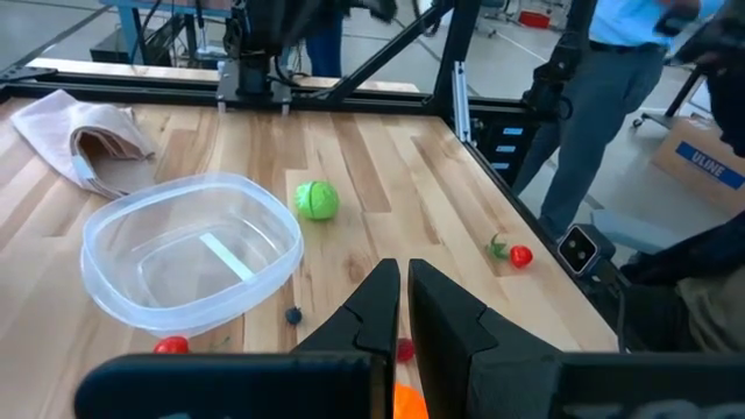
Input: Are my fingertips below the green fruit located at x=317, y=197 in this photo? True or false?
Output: True.
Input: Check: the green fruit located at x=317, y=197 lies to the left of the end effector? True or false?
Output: true
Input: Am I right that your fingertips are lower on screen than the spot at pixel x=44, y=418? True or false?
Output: False.
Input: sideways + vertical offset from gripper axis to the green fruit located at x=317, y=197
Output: You'd move 3.1 in to the left and 3.1 in down.
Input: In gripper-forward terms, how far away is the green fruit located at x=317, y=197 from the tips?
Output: The green fruit located at x=317, y=197: 12.8 in.
